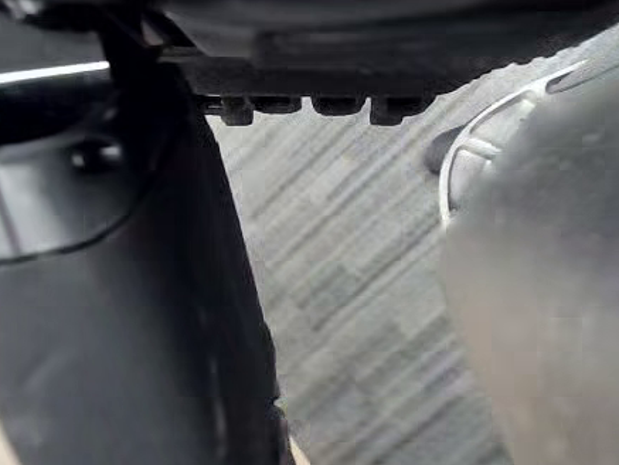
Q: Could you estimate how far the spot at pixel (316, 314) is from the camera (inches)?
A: Depth: 24.5 in.
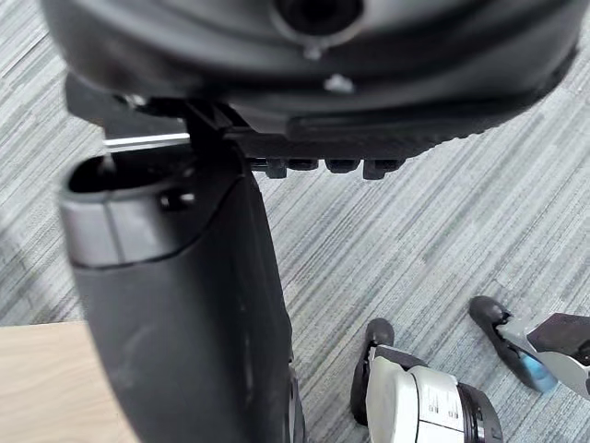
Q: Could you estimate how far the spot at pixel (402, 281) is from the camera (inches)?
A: Depth: 23.9 in.
